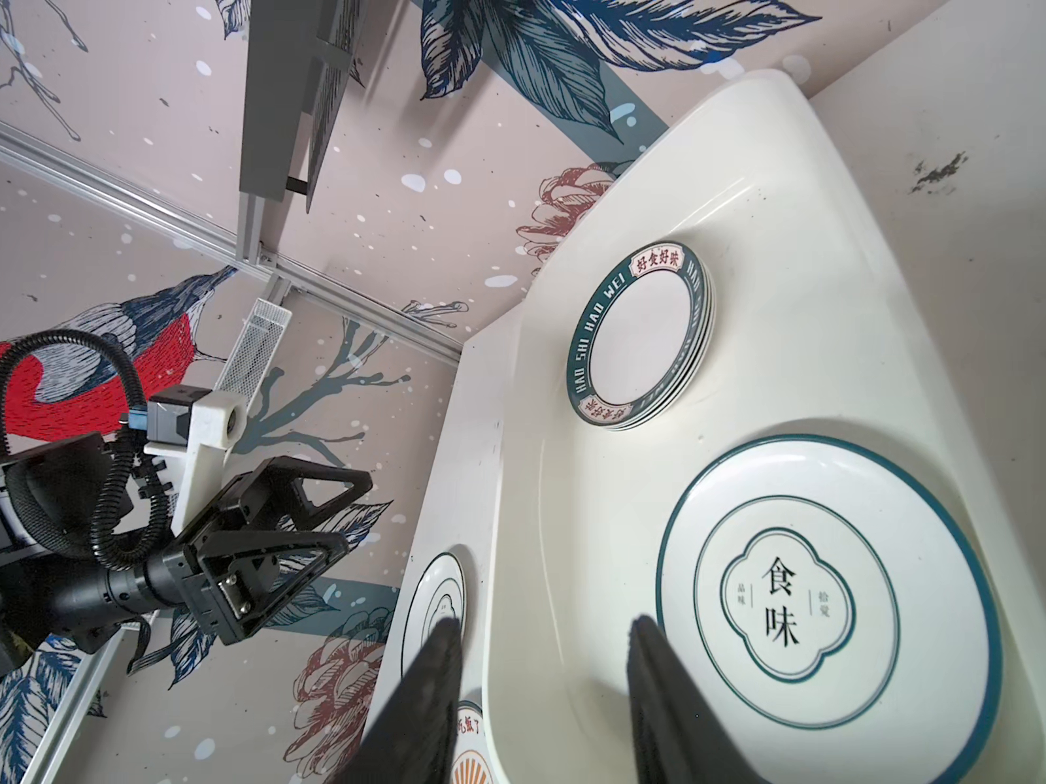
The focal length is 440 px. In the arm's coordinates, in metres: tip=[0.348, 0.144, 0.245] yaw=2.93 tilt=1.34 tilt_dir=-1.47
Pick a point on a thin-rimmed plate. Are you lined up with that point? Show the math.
Thin-rimmed plate: pixel (831, 619)
Spot straight below the gripper: (925, 715)
Offset right in the image ~ -0.026 m
Offset up in the image ~ 0.044 m
Image right, in the arm's axes = (cos(yaw), sin(yaw)) = (cos(2.93), sin(2.93)) = (-0.978, 0.210)
Image up, in the arm's axes = (-sin(yaw), cos(yaw)) = (-0.210, -0.978)
Move = offset right * image right + offset up * image up = -0.026 * (-0.978, 0.210) + 0.044 * (-0.210, -0.978) = (0.016, -0.048) m
New position = tip + move = (0.348, 0.144) + (0.016, -0.048) = (0.364, 0.096) m
Length of the move = sqrt(0.016**2 + (-0.048)**2) = 0.051 m
Lined up (within 0.02 m)? 0.051 >= 0.02, so no
